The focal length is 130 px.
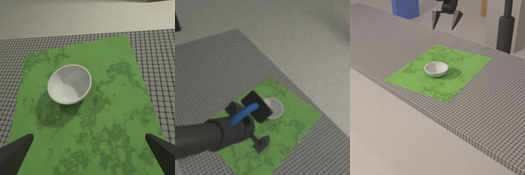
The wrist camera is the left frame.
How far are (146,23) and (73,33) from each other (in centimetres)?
75.1

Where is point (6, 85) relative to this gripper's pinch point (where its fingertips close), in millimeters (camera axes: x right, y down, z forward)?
(-211, -45, 223)

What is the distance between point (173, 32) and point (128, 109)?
232mm

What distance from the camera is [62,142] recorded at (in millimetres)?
237

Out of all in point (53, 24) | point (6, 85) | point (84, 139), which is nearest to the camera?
point (84, 139)

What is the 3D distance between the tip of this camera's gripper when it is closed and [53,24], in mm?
1712

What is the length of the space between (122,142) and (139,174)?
4.8cm

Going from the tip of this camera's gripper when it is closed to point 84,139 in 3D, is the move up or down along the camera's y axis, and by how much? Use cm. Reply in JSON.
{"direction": "down", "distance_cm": 5.4}

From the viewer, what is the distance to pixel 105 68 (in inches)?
11.83

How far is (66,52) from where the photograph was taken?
34.7 cm

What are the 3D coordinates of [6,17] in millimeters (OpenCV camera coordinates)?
(-1185, -1024, 1863)

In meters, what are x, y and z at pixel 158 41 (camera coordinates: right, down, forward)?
(0.171, -0.111, 0.313)

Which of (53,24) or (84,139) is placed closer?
(84,139)

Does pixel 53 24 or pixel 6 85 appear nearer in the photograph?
pixel 6 85

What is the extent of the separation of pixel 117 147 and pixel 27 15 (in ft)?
6.915

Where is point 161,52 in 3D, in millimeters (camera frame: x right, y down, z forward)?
(168, -79, 296)

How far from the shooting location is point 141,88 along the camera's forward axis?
0.262m

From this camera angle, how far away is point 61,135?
0.797ft

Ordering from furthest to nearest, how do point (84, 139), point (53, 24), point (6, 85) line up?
point (53, 24)
point (6, 85)
point (84, 139)

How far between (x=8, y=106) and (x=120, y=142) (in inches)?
10.11

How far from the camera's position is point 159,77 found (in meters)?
0.268

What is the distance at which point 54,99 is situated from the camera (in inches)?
9.78

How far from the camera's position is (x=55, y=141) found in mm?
240

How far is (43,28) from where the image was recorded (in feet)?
5.130

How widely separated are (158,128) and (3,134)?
30.1cm
